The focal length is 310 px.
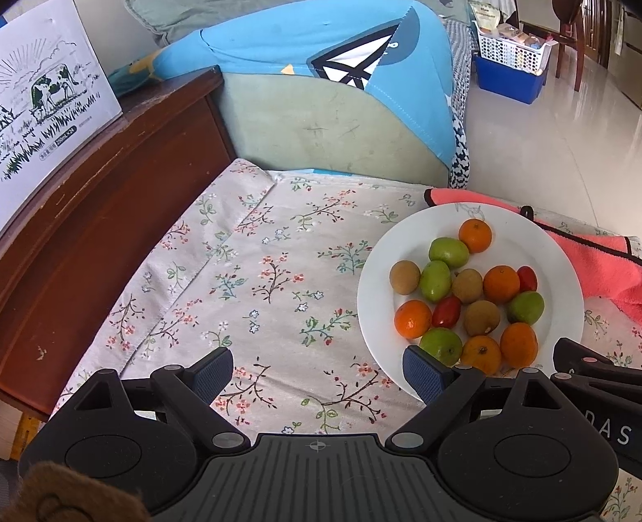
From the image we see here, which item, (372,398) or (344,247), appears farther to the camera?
(344,247)

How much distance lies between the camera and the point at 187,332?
0.933ft

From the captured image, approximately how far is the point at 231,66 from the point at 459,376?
430mm

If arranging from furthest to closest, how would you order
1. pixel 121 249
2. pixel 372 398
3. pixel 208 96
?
pixel 208 96 → pixel 121 249 → pixel 372 398

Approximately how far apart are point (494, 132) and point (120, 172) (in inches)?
51.48

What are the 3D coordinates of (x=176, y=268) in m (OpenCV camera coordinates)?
(-0.167, 0.007, 0.325)

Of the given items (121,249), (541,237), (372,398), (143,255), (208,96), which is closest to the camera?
(372,398)

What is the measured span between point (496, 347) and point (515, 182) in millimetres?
885

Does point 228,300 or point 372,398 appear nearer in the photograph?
point 372,398

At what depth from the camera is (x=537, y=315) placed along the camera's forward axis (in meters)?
0.196

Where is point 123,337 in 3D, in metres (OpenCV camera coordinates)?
(-0.210, 0.078, 0.270)

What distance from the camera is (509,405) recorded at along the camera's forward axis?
65 mm

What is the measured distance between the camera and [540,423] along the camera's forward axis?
54mm

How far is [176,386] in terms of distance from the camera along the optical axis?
80mm

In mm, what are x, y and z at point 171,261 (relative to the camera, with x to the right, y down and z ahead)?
(-172, -1, 324)

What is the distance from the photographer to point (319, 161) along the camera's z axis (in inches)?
16.62

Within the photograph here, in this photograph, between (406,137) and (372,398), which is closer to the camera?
(372,398)

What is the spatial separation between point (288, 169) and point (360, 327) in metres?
0.290

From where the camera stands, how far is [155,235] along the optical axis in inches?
13.25

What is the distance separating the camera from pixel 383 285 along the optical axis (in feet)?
0.874

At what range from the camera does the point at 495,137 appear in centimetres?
103.4

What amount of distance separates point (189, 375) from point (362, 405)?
15.4cm

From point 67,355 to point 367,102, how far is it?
1.446ft
